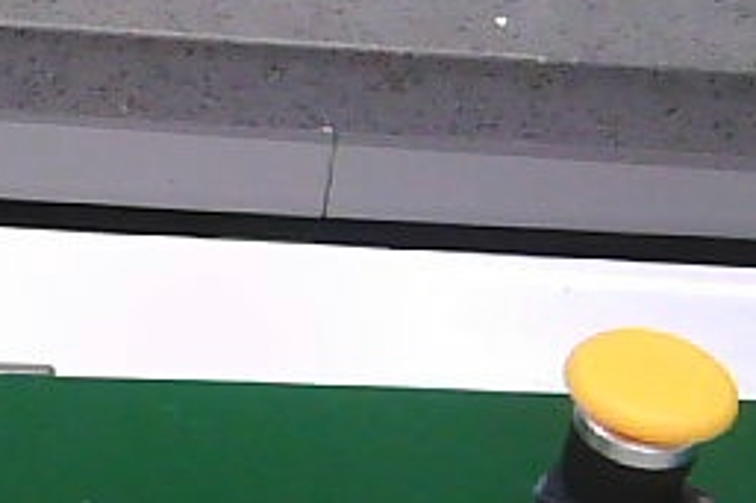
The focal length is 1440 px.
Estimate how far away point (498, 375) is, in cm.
56.1
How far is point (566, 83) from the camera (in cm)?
57.4
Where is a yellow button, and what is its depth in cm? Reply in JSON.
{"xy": [654, 389], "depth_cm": 32.5}
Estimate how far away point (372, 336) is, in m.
0.576
